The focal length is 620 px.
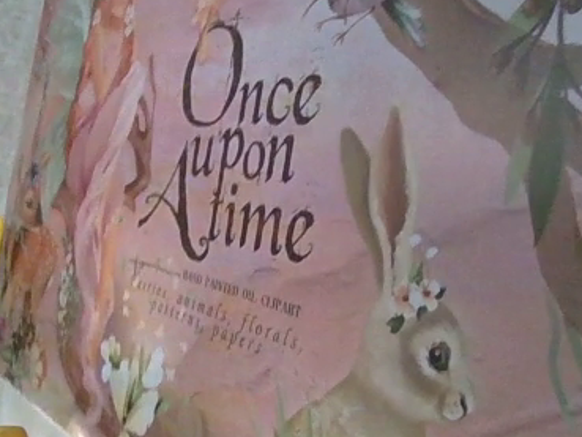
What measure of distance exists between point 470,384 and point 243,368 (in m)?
0.06

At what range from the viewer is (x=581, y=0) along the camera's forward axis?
0.282ft

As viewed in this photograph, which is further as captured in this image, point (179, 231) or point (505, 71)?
point (179, 231)

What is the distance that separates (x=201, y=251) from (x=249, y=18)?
0.06 meters

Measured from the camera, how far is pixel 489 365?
8.9 cm

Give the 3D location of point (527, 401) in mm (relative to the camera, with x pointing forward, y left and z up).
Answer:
(84, -33, -26)

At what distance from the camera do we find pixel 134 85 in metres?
0.19

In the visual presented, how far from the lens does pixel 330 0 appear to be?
0.13 m

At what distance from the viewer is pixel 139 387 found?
0.17m

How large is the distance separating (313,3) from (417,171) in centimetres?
4.9

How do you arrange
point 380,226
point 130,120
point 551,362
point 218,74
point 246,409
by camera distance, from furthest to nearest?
point 130,120
point 218,74
point 246,409
point 380,226
point 551,362

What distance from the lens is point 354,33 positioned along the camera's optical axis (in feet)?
0.40

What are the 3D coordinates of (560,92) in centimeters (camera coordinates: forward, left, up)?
(8.6, -3.9, 1.8)

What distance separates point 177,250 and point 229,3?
0.06 meters

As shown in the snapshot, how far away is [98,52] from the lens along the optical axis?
0.697ft

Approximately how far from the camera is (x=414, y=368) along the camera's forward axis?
0.10 metres

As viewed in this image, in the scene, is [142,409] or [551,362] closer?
[551,362]

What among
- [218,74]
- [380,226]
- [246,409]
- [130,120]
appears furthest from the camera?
[130,120]

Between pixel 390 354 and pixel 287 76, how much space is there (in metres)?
0.06

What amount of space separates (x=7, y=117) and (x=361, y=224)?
0.52m

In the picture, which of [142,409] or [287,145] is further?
[142,409]

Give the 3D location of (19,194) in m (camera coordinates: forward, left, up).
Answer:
(0.247, 0.105, 0.009)

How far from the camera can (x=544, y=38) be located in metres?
0.09
